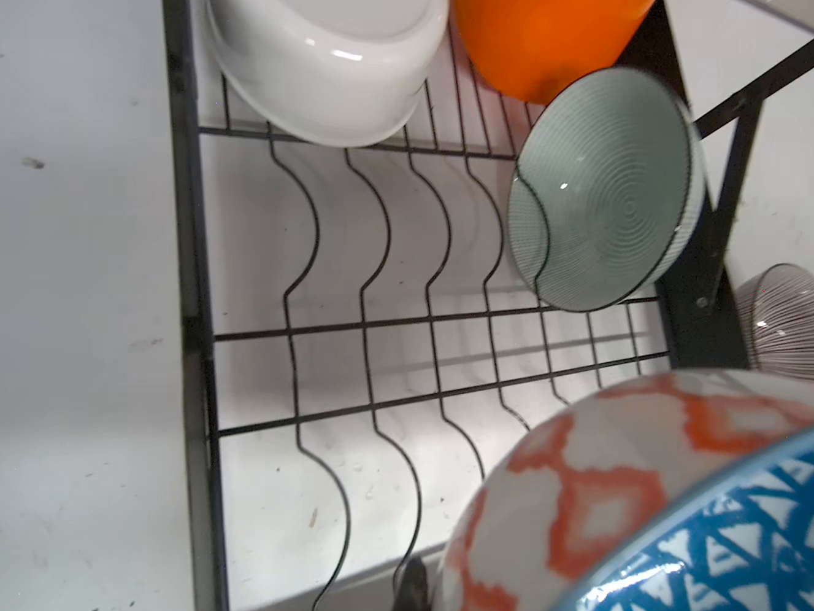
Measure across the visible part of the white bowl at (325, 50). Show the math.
Actual span: about 9.5 cm
Opposite edges: (219, 63), (429, 63)
Span in pixels = 429 - 219 = 210 px
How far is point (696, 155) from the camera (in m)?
0.172
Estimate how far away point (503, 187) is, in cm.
26.8
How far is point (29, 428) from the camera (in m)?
0.165
